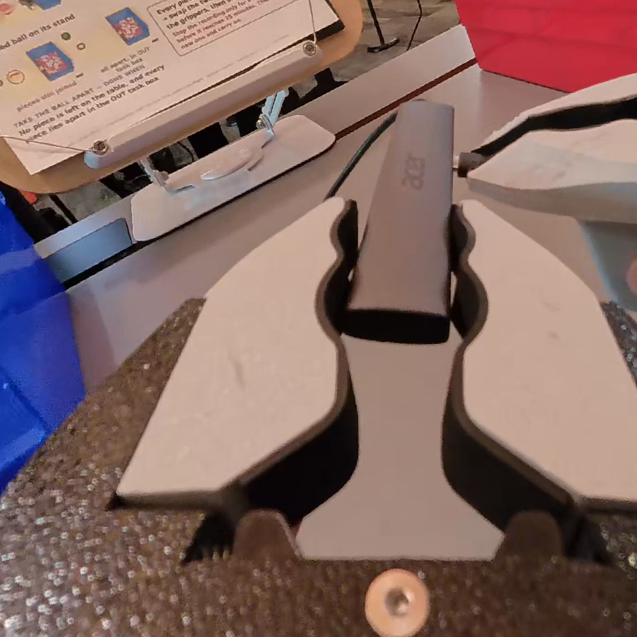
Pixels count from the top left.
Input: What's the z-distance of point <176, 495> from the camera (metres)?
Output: About 0.069 metres
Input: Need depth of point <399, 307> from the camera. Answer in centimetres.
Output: About 10.0 centimetres
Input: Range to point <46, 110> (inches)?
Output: About 16.2 inches
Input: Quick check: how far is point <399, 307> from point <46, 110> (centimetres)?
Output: About 41.2 centimetres
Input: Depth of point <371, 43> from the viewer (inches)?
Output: About 144.6 inches
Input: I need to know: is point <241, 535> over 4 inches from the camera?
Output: No
